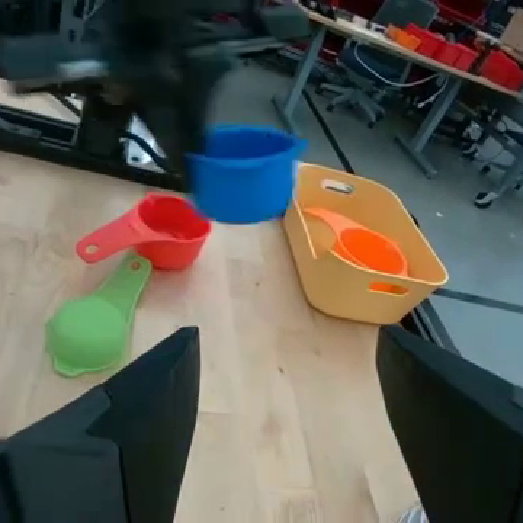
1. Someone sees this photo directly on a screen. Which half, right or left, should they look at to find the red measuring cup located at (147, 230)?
left
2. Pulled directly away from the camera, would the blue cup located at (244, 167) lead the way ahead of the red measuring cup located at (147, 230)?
no
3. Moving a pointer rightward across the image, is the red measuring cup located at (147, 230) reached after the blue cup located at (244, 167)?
no
